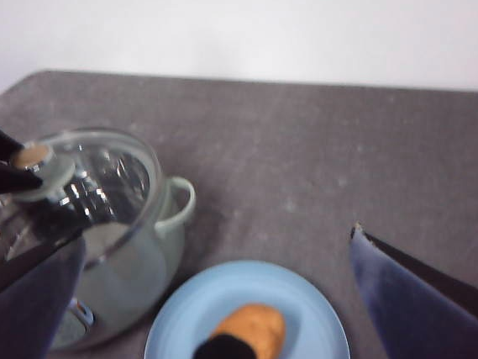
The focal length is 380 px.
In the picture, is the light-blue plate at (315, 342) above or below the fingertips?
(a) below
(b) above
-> (a)
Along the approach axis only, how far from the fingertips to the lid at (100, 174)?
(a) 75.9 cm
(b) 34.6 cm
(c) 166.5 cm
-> (b)
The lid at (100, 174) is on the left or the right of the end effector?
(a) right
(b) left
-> (b)
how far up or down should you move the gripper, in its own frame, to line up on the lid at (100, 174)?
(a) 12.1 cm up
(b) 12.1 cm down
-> (b)
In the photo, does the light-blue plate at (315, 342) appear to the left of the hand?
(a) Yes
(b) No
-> (b)
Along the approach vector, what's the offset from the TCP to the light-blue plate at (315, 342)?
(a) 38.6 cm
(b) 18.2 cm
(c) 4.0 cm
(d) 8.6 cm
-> (b)
